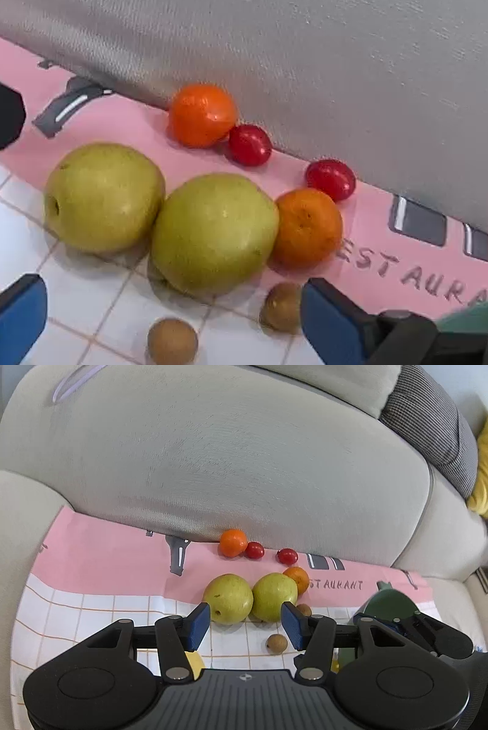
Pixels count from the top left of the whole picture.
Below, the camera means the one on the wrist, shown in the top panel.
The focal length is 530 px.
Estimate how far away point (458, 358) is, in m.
0.08
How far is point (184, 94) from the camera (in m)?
0.35
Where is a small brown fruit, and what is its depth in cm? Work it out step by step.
Location: (173, 343)
Edge pixels: (147, 339), (196, 355)
Size in pixels = sqrt((196 - 147)**2 + (355 - 339)**2) = 52 px
Real size ~ 2.6 cm
Distance = focal length * real size / size in pixels = 530 * 2.6 / 52 = 26.5 cm
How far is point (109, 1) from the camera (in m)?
0.38
